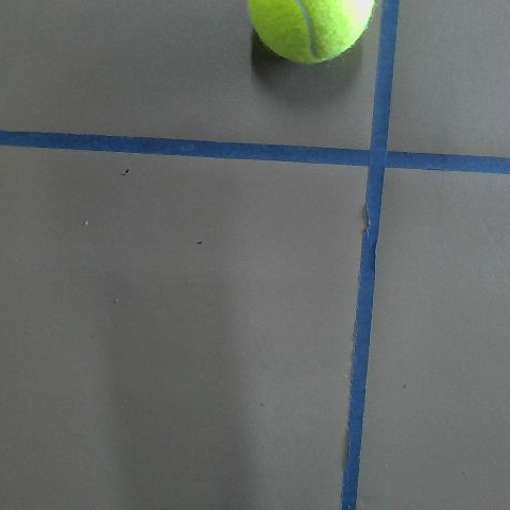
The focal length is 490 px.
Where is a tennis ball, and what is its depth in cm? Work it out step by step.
Location: (304, 31)
Edge pixels: (257, 31), (362, 31)
Size in the image = 362 - 257 = 105 px
Physical size ≈ 5.6 cm
Depth = focal length · physical size / size in the image = 490 · 5.6 / 105 = 26.1 cm
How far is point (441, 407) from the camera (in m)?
0.326
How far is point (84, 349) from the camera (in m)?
0.329
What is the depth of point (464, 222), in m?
0.312
